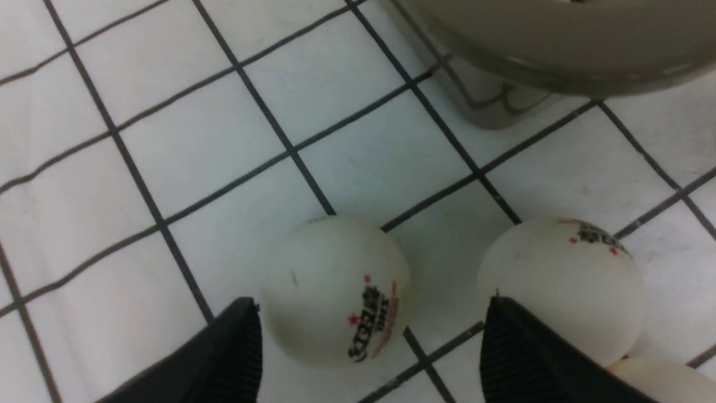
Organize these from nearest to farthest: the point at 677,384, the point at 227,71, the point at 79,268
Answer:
the point at 677,384
the point at 79,268
the point at 227,71

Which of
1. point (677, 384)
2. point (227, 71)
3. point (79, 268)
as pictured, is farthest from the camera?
point (227, 71)

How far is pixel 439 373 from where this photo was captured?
14.2 cm

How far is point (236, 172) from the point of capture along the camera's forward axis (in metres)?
0.166

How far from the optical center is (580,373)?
82 millimetres

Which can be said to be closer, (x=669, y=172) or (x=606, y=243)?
(x=606, y=243)

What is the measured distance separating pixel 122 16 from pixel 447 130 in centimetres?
12.8

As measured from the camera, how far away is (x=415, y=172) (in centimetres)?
16.2

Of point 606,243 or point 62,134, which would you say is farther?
point 62,134

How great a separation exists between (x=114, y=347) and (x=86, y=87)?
92 millimetres

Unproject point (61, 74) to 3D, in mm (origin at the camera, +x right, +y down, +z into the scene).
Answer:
(-107, -48, 182)

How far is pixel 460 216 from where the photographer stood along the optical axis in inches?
6.14

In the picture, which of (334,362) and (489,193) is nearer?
(334,362)

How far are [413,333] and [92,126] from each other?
0.128 meters

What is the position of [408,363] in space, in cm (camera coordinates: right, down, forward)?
(1.3, 4.4, 14.3)

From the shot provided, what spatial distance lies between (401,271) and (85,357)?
0.097 meters

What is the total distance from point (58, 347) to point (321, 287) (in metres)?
0.090

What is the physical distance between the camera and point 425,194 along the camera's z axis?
15.9cm

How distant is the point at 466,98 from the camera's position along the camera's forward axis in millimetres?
153

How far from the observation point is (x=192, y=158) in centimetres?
16.8

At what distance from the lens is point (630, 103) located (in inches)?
6.54

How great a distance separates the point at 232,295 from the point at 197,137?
2.21 inches

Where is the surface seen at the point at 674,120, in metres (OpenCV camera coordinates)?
(0.101, -0.028, 0.164)
